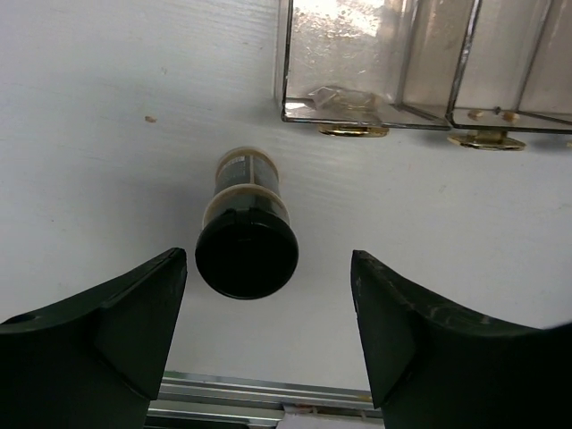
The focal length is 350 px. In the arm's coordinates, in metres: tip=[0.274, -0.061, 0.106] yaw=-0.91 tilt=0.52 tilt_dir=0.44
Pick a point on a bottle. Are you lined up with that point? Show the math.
Bottle: pixel (246, 246)
Spot straight below the gripper: (266, 257)
Gap right in the image ≈ -0.008 m
Gap up in the image ≈ 0.013 m
Image right, in the arm's axes = (cos(yaw), sin(yaw)) = (cos(-0.91), sin(-0.91)) = (0.614, -0.790)
Image up, in the arm's axes = (-sin(yaw), cos(yaw)) = (0.790, 0.614)
Move = gap right · image right + gap up · image up = -0.008 · (0.614, -0.790) + 0.013 · (0.790, 0.614) = (0.005, 0.014) m
Target = tip + move = (0.274, -0.061) + (0.005, 0.014) = (0.279, -0.047) m
Distance to move = √(0.005² + 0.014²) = 0.015 m
Lined up (within 0.02 m)? 0.015 < 0.02, so yes
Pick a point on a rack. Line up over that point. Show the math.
Rack: pixel (375, 63)
Spot straight below the gripper: (266, 257)
Gap right in the image ≈ 0.074 m
Gap up in the image ≈ 0.079 m
Image right, in the arm's axes = (cos(yaw), sin(yaw)) = (cos(-0.91), sin(-0.91)) = (0.614, -0.790)
Image up, in the arm's axes = (-sin(yaw), cos(yaw)) = (0.790, 0.614)
Move = gap right · image right + gap up · image up = 0.074 · (0.614, -0.790) + 0.079 · (0.790, 0.614) = (0.108, -0.010) m
Target = tip + move = (0.274, -0.061) + (0.108, -0.010) = (0.382, -0.071) m
Distance to move = √(0.108² + (-0.010)²) = 0.108 m
Lined up before moving (within 0.02 m)? 0.108 ≥ 0.02, so no
